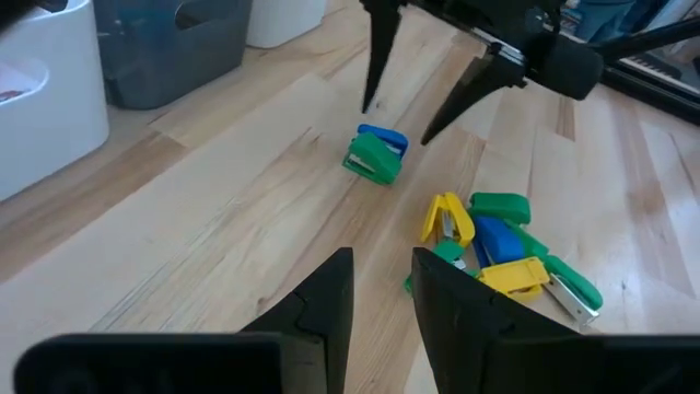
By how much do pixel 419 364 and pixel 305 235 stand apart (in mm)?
91

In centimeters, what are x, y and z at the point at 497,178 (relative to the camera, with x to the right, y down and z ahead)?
(11.9, -1.8, 29.0)

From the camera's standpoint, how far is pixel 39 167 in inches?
7.11

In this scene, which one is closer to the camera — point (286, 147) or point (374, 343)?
point (374, 343)

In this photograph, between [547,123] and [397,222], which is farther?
[547,123]

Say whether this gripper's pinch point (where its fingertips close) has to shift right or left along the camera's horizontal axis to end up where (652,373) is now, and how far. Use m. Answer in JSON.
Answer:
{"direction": "right", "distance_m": 0.021}

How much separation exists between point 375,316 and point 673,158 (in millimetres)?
432

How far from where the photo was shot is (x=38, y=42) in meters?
0.149

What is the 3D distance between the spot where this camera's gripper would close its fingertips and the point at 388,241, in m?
0.110

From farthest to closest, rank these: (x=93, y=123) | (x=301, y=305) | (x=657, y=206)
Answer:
(x=657, y=206) → (x=93, y=123) → (x=301, y=305)

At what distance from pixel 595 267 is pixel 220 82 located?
0.314 metres

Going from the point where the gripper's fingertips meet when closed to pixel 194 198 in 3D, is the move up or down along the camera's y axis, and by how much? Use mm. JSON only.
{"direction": "up", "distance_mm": 20}

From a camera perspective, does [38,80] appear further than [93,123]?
No

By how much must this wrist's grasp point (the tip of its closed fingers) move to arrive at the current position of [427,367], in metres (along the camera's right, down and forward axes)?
(0.026, 0.062, 0.063)

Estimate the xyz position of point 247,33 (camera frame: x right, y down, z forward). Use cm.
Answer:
(-9.4, -15.1, 31.8)

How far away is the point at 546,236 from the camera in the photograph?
25.8cm

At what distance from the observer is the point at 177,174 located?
212mm

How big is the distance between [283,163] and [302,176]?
1.6cm

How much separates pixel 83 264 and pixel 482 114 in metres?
0.342

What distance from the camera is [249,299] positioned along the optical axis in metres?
0.173

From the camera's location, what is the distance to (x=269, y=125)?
26.2 centimetres

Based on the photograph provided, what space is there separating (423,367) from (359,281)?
5.3 cm

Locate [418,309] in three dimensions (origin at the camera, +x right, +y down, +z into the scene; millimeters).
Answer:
(18, 30, 98)

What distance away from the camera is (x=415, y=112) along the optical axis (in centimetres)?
32.8

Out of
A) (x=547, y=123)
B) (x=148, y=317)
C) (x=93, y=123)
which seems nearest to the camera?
(x=148, y=317)

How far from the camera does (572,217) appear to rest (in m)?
0.281

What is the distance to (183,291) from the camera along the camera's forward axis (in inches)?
6.56
